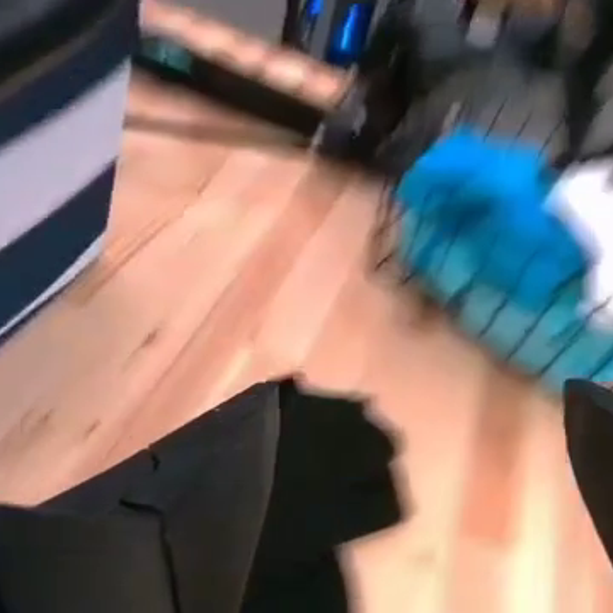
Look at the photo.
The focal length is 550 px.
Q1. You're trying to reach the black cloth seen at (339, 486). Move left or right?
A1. Left.

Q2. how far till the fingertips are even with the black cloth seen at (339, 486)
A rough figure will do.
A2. 8 inches.

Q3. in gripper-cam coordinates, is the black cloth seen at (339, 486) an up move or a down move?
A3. Down.

